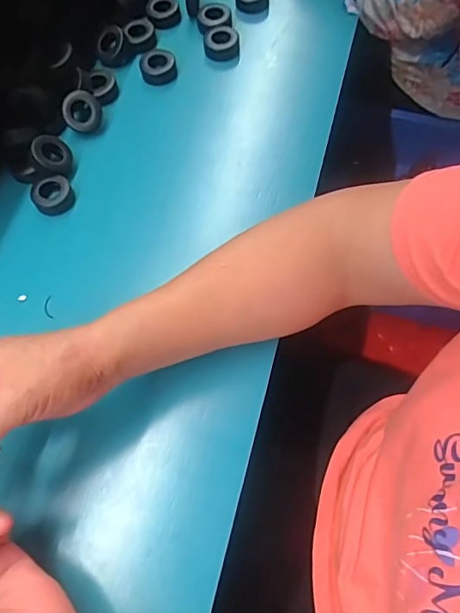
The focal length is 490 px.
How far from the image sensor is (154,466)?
35.2 cm

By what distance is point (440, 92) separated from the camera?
0.714 meters

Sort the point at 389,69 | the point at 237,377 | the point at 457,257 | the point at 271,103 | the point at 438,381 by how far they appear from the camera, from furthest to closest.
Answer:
the point at 389,69 > the point at 271,103 > the point at 237,377 > the point at 438,381 > the point at 457,257

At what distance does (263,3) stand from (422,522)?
0.564 metres

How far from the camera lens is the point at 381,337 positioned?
68.3 centimetres

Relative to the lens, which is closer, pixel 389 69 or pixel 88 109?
pixel 88 109

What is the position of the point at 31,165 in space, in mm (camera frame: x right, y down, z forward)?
(-189, -134, 472)

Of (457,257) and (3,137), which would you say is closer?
(457,257)

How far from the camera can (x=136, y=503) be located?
0.343m

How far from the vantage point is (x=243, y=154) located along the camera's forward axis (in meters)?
0.473

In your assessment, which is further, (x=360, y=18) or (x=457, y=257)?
(x=360, y=18)

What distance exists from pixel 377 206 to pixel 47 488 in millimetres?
327

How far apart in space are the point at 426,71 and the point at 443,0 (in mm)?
225

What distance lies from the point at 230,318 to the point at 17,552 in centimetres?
20.5

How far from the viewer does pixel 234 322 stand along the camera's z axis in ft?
1.149

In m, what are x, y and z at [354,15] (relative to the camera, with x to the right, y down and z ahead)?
(0.139, -0.325, 0.566)

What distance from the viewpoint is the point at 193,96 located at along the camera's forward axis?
516 millimetres

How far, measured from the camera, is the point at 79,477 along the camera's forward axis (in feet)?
1.286

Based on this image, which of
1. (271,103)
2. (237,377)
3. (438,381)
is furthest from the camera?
(271,103)

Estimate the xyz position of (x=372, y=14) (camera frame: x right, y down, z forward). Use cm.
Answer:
(15.4, -31.4, 54.6)

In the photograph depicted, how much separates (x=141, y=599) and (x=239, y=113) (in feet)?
1.447

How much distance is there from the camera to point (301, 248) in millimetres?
341

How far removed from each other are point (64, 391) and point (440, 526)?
0.767 feet
